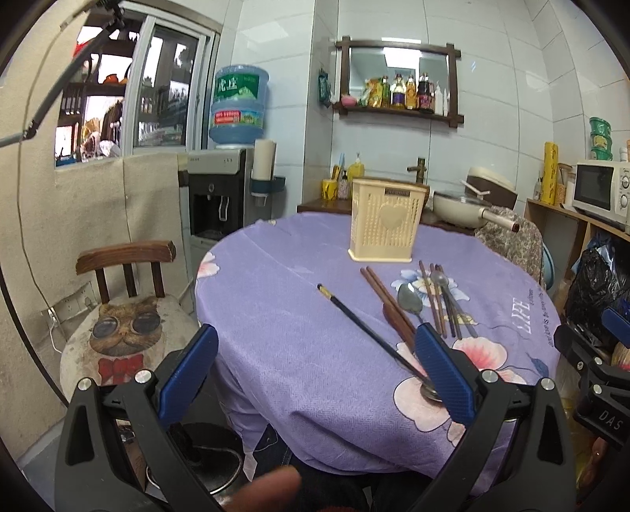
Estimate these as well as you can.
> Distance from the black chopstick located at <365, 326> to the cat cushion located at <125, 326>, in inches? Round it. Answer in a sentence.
From the cat cushion located at <125, 326> to the black chopstick located at <365, 326> it is 17 inches.
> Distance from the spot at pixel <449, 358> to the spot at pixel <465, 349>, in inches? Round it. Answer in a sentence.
From the spot at pixel <465, 349> to the spot at pixel <449, 358> it is 8 inches.
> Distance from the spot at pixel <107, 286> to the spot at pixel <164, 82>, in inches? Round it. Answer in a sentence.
From the spot at pixel <164, 82> to the spot at pixel <107, 286> it is 38 inches.
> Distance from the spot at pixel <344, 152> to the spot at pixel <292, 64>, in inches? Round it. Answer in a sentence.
From the spot at pixel <292, 64> to the spot at pixel <344, 152> it is 24 inches.
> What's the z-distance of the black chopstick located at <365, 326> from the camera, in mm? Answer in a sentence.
The depth of the black chopstick located at <365, 326> is 269 millimeters.
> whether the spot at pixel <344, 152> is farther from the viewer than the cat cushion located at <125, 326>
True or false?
True
